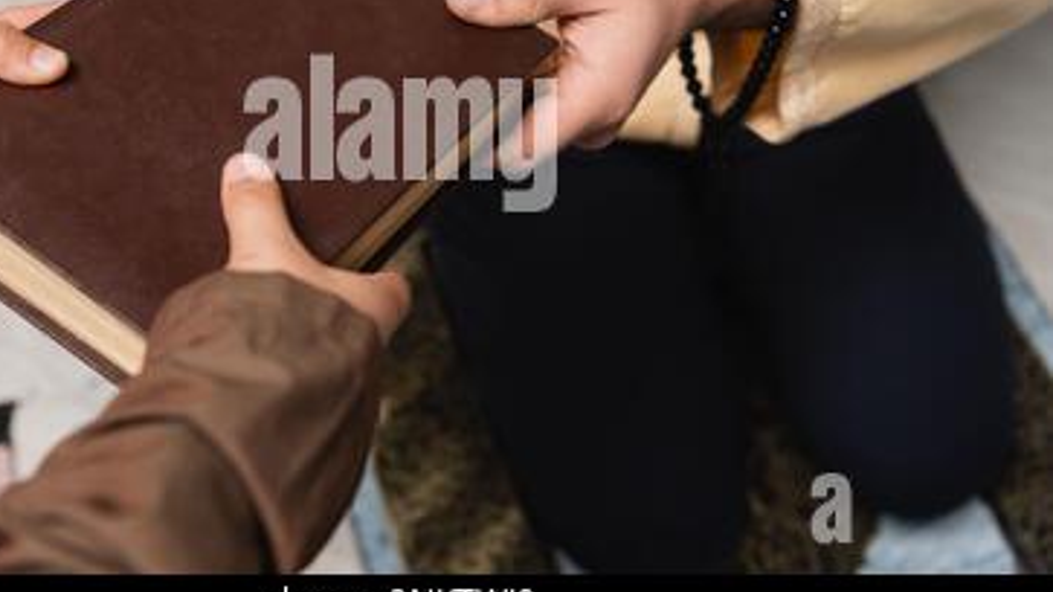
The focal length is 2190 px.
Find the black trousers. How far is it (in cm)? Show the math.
Pixel: (720, 311)
Edge pixels: (465, 358), (999, 300)
Size in the image = sqrt((999 - 465)**2 + (358 - 300)**2) = 537 px
Actual size ~ 27.6 cm
Distance = focal length * actual size / size in the image = 2190 * 27.6 / 537 = 112.6 cm
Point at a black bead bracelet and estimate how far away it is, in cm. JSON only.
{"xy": [770, 36], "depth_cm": 93.8}
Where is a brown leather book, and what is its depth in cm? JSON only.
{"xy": [175, 123], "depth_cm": 80.0}
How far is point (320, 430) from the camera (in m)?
0.721
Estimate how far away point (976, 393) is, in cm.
113.5
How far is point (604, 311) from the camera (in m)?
1.111
